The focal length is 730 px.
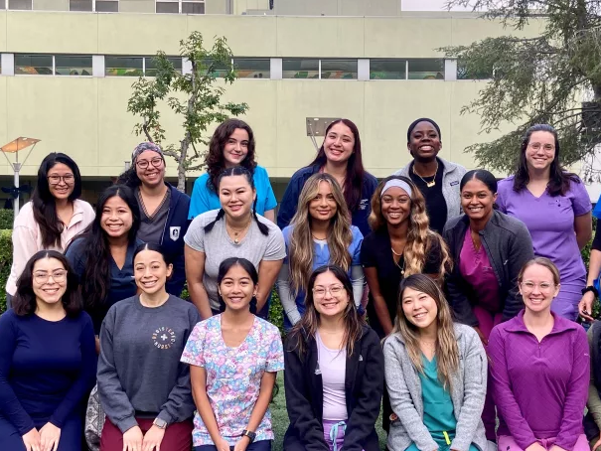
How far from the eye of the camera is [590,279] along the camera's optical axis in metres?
4.47

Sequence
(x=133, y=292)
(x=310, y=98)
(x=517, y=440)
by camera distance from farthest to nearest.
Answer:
(x=310, y=98) > (x=133, y=292) > (x=517, y=440)

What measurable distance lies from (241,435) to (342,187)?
69.9 inches

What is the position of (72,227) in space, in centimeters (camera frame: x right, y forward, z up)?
(-149, 486, -2)

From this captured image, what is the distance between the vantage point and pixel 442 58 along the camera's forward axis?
28.4 metres

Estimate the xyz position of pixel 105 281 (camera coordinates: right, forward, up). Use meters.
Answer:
(-1.18, 4.48, -0.34)

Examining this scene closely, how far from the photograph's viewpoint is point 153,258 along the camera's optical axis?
4091 millimetres

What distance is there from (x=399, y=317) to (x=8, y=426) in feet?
7.41

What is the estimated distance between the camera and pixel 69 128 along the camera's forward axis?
2891cm

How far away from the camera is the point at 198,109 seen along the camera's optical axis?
66.7 ft

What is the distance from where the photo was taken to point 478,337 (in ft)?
13.1

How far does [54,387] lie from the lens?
4187 millimetres

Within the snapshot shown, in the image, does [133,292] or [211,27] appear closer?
[133,292]

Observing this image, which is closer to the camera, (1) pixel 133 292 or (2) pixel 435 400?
(2) pixel 435 400

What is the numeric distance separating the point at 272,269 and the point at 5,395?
5.39ft

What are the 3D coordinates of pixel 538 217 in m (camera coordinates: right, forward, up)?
(1.47, 4.41, 0.05)

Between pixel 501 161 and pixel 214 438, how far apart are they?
17.4 metres

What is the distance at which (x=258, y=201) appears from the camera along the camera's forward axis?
4985mm

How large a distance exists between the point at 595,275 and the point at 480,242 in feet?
2.76

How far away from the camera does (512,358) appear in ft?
12.9

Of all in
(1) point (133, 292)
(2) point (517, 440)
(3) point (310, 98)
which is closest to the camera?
(2) point (517, 440)

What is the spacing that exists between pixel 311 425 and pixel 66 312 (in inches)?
60.8
